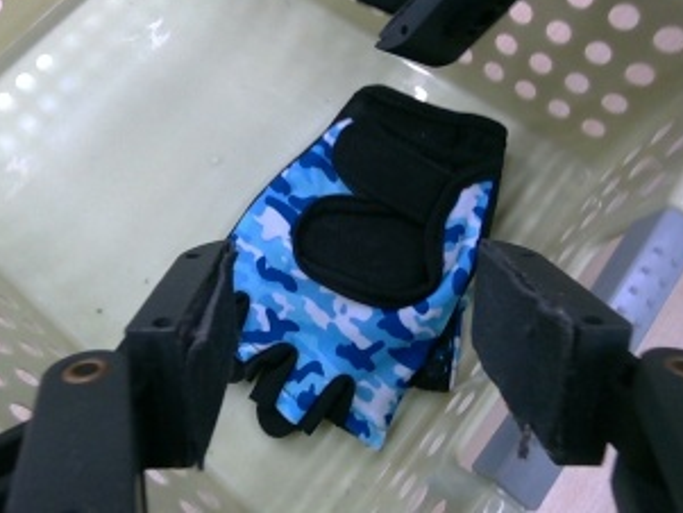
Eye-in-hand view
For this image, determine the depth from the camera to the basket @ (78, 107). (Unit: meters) 0.24m
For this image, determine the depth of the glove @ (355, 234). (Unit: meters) 0.18m
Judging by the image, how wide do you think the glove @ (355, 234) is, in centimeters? 9cm
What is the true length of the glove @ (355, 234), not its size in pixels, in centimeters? 14cm
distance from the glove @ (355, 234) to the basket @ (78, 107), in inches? 6in
